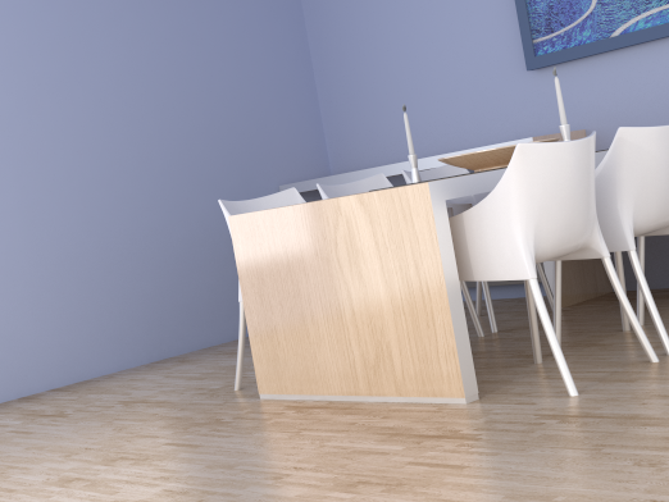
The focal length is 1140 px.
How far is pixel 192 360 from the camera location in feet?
19.4

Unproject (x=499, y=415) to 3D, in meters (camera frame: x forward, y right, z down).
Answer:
(3.46, 0.48, 0.49)

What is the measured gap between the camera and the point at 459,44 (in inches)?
252

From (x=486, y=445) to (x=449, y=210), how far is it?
2.13 m

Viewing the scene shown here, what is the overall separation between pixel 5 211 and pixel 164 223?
0.99 m

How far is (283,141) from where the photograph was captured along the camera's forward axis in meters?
6.96

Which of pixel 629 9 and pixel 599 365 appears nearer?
pixel 599 365

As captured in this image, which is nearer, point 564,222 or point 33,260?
point 564,222

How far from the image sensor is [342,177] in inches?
257

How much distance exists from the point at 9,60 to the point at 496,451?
366 cm

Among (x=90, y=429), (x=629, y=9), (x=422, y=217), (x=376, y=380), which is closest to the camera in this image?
(x=422, y=217)

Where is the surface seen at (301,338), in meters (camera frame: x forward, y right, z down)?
(4.19, -0.12, 0.32)

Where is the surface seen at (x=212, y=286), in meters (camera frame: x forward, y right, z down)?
(6.46, -0.70, 0.20)

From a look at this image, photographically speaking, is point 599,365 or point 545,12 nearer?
point 599,365

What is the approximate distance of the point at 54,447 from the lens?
4.05 meters

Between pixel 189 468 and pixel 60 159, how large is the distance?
2.87 metres

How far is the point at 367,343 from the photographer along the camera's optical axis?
396 centimetres

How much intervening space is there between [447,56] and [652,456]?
402 centimetres

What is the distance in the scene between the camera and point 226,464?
11.0 feet

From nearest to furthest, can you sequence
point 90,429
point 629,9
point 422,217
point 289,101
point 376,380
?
point 422,217, point 376,380, point 90,429, point 629,9, point 289,101

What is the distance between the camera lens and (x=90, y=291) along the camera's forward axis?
5.88m

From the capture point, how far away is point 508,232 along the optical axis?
368cm

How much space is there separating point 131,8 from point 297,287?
8.96ft
